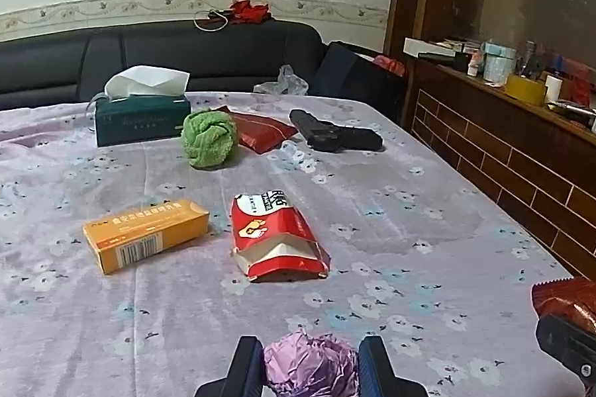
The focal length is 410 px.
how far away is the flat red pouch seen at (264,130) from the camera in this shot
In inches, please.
Roughly 22.4 inches.
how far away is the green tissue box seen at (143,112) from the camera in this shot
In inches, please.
Roughly 20.5 inches.
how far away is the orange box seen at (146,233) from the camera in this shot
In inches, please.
Roughly 12.2 inches.
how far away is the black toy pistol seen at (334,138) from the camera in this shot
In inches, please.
Roughly 22.7 inches.
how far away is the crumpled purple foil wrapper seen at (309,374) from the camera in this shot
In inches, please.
Roughly 4.0 inches.
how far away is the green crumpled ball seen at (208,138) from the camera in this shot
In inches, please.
Roughly 18.3 inches.
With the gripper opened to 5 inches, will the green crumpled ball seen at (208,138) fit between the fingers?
yep
